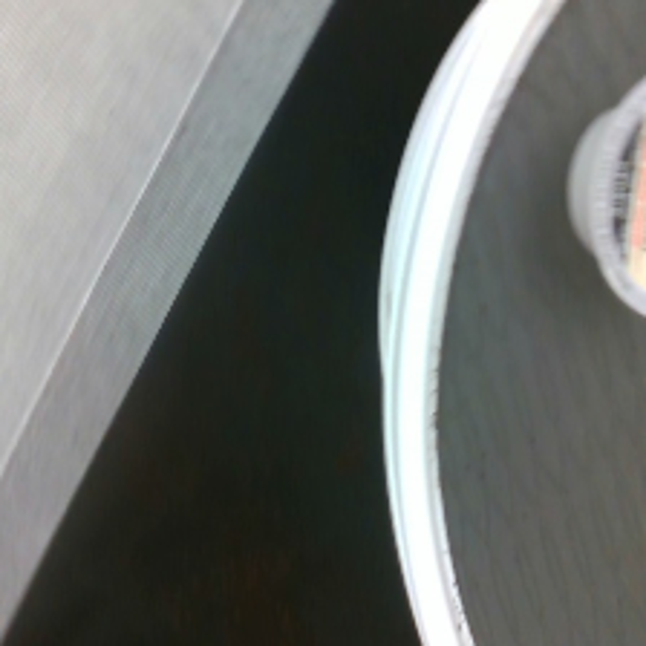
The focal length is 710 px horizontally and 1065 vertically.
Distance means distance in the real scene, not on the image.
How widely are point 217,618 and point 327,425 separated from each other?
10.9cm

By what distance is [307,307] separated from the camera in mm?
436

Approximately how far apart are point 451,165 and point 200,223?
0.726 ft

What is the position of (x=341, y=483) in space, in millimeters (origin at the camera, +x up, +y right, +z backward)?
(-67, 5, -444)

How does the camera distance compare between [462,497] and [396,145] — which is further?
[396,145]

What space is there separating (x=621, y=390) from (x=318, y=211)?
0.692ft

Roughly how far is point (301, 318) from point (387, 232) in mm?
64

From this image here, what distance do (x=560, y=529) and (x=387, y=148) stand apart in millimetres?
206

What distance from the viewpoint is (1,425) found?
17.70 inches

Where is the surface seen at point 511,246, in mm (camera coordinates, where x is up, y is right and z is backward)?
(19, 66, -261)

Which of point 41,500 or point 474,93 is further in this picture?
point 41,500

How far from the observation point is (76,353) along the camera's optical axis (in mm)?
444

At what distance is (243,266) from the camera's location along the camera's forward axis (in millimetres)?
435

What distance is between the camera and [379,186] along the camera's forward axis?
42.8 cm

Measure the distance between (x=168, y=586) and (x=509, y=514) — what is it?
0.260m

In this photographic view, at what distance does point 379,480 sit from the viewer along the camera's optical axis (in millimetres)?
443

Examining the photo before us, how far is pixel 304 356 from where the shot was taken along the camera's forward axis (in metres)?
0.438

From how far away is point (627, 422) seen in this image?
26.8cm

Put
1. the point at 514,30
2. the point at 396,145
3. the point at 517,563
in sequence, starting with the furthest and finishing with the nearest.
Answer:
the point at 396,145, the point at 517,563, the point at 514,30

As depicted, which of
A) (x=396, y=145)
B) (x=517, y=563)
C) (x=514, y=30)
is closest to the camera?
(x=514, y=30)

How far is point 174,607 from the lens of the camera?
454 millimetres

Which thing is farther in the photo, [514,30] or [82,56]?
[82,56]

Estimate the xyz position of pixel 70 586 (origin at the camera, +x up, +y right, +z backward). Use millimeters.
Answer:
(-112, -167, -455)
